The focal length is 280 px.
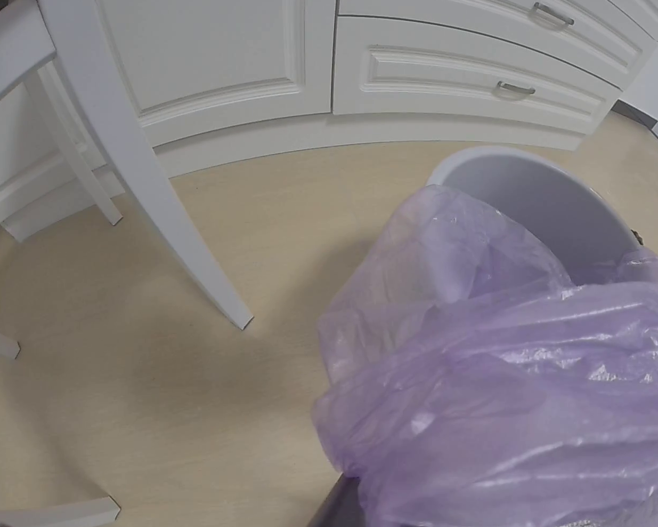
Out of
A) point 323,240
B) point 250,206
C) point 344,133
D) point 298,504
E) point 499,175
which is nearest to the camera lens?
point 499,175

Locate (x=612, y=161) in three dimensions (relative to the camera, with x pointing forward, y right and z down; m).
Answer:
(0.696, 1.034, -0.455)

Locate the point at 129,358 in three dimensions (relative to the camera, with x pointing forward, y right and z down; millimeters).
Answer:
(353, -299, 125)

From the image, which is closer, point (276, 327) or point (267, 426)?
point (267, 426)

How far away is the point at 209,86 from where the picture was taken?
41.6 cm

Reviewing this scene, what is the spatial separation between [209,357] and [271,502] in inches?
7.99

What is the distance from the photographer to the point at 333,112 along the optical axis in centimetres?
50.8

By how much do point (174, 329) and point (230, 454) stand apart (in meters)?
0.191

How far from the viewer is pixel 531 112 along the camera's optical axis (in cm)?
54.1

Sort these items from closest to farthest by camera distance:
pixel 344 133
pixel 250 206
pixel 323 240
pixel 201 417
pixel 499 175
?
pixel 499 175 → pixel 201 417 → pixel 323 240 → pixel 250 206 → pixel 344 133

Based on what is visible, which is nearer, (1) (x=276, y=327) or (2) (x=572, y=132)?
(1) (x=276, y=327)

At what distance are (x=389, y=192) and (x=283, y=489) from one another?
50.4 cm

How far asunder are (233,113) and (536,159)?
0.473 m

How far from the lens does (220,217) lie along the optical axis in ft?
1.599

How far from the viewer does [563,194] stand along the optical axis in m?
0.209

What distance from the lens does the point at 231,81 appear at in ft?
1.377

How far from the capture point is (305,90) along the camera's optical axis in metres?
0.465

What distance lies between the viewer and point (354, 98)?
0.490 m

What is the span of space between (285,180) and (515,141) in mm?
612

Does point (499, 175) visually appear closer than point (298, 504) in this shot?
Yes

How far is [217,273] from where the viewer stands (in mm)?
278

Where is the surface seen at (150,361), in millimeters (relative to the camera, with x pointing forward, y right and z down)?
(351, -260, 127)

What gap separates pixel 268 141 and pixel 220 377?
1.442 ft
